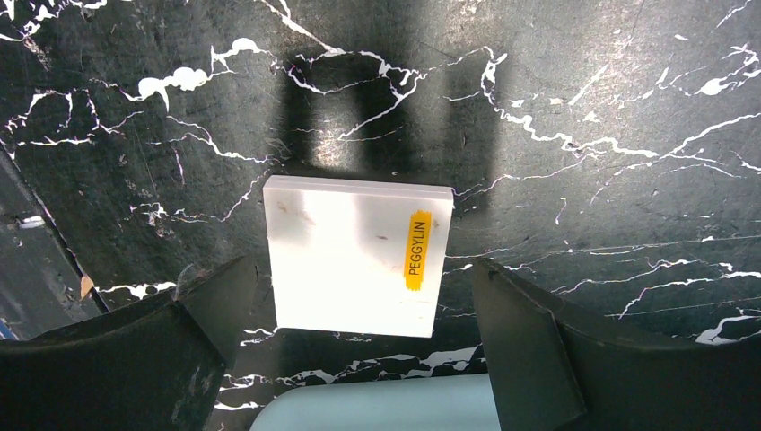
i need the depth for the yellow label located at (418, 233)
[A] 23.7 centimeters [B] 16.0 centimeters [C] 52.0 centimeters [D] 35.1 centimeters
B
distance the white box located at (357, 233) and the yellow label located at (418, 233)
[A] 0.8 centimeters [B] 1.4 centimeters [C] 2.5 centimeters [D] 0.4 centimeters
C
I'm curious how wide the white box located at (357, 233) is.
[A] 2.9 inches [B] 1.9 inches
A
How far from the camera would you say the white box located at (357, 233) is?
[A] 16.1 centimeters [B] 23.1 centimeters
A
